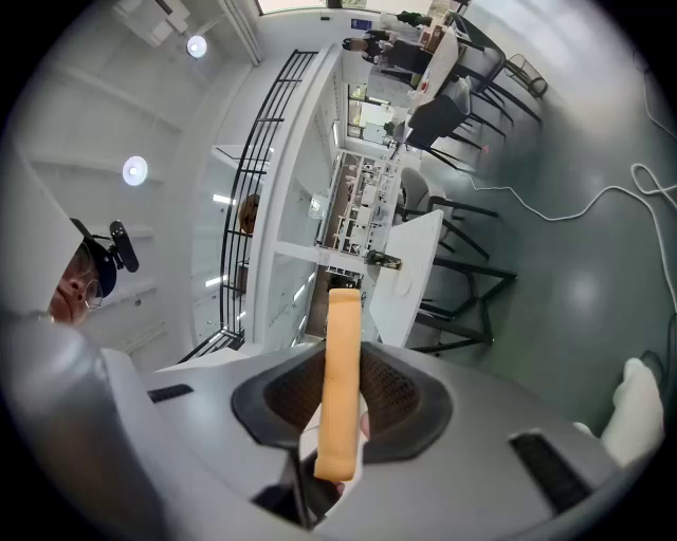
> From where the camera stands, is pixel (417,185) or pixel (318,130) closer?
pixel (417,185)
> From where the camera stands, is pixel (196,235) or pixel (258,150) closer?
pixel (258,150)
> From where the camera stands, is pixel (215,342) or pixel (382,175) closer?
pixel (382,175)
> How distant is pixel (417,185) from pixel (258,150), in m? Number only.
3.36
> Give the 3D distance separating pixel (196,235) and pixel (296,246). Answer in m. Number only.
2.99
